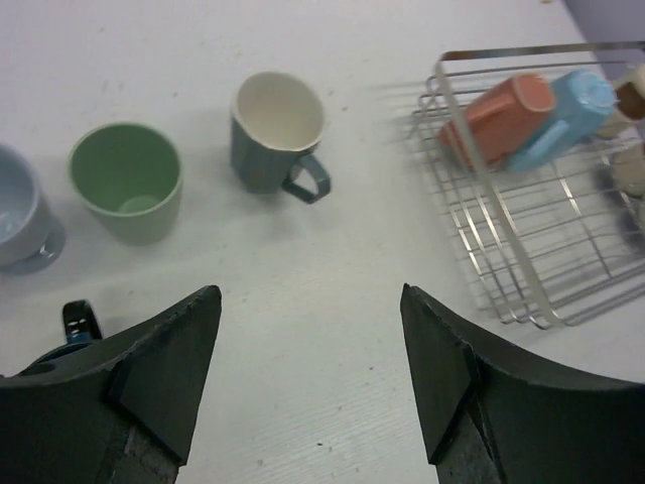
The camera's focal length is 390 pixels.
[request] If the blue mug at (x=586, y=96) were picked up and set down at the grey-blue mug at (x=278, y=113), which way would it have moved across the image: left or right?
[reply] left
[request] Relative to the blue mug at (x=586, y=96), where is the green cup at (x=124, y=165) along the camera's left/right, up/down and forward/back axes?
[reply] left: 45.4 centimetres, down: 9.6 centimetres and back: 9.6 centimetres
[request] The dish rack at (x=547, y=239) is where the green cup needs to go. Does it have to move closer to the camera or farther from the camera?
[reply] farther
[request] For reaching the dish rack at (x=547, y=239), does the green cup go up or down in the picture?
[reply] down
[request] Is the grey-blue mug at (x=278, y=113) wider than what fits between fingers that open to 10 centimetres? Return a boolean.
[reply] false
